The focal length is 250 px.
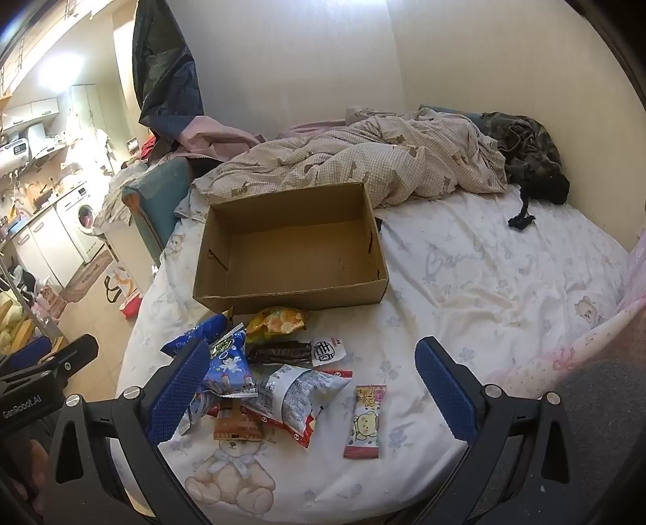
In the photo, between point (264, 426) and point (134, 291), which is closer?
point (264, 426)

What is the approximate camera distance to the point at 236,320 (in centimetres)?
40.5

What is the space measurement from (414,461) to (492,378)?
14.5 centimetres

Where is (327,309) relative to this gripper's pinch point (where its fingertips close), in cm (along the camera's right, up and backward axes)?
(2.2, -2.9, -26.9)

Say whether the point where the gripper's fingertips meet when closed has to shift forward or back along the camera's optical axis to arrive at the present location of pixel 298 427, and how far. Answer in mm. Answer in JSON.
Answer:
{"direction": "forward", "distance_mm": 78}

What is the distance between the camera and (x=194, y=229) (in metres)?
0.709

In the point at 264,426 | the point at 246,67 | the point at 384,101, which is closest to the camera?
the point at 264,426

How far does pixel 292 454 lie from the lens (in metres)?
0.222

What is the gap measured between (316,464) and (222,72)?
203.7 cm

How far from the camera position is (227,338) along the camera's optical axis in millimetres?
294

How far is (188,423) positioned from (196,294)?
0.624 ft

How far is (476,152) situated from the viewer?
609 mm

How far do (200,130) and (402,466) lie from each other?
1279 mm

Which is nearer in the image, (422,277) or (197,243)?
(422,277)

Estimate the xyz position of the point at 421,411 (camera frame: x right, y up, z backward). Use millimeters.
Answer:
(127, -166, -236)

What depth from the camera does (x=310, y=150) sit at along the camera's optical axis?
2.514 feet

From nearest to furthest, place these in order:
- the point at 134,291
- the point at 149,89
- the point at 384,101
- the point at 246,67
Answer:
the point at 149,89 → the point at 134,291 → the point at 246,67 → the point at 384,101

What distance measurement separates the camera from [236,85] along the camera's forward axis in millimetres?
1361

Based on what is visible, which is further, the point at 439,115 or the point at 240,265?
the point at 439,115

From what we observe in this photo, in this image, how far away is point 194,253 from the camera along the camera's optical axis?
24.18 inches

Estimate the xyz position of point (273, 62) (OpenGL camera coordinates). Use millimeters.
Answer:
(-279, 1461, -1299)

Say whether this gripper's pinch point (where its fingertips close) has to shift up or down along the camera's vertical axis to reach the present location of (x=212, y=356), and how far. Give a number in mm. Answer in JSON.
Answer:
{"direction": "down", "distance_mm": 69}

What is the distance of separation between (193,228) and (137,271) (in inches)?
21.58

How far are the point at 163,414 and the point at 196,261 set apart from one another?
574 mm

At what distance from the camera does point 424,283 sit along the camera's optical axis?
39.6cm

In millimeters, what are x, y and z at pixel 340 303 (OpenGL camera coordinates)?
(42, -54, -380)

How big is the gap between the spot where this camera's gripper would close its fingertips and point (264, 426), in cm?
20.6
